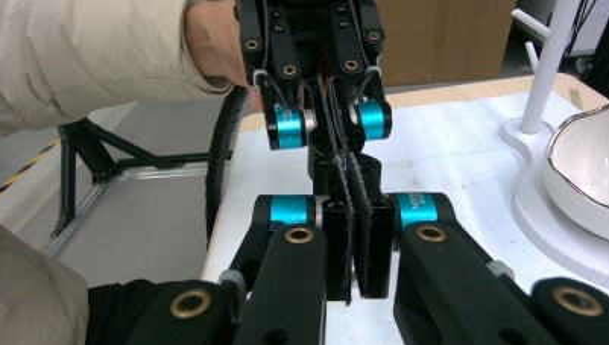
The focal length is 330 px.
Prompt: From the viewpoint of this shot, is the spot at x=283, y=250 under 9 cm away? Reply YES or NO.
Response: YES

